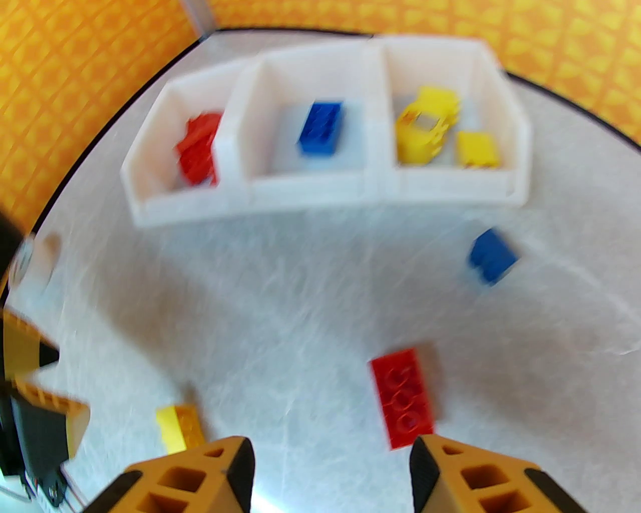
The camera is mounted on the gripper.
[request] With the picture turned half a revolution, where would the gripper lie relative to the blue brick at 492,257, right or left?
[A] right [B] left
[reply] [A]
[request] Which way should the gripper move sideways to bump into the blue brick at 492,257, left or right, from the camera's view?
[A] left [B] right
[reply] [B]
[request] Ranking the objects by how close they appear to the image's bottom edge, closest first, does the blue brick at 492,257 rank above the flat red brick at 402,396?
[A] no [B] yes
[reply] [A]
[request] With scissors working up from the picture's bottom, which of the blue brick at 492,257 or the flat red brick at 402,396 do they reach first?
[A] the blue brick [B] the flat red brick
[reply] [B]
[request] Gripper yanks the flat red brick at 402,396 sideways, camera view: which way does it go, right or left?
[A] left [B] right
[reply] [A]
